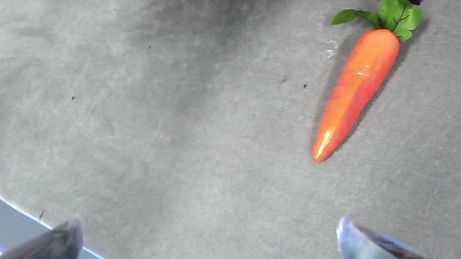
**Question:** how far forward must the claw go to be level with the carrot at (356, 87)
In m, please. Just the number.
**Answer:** 0.230

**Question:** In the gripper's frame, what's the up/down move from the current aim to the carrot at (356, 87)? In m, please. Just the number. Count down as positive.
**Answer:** -0.007

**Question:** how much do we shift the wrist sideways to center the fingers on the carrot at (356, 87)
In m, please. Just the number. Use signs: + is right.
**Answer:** 0.132

